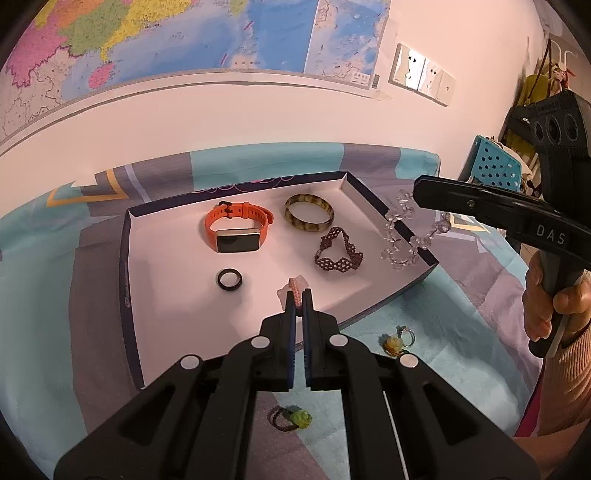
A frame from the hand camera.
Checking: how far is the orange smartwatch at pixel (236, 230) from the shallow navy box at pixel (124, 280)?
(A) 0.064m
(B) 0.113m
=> B
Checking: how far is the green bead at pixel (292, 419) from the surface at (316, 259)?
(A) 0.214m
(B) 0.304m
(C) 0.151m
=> C
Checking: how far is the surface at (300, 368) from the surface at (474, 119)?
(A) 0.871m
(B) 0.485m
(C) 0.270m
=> A
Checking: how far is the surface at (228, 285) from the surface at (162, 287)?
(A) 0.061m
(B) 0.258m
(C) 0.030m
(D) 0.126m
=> A
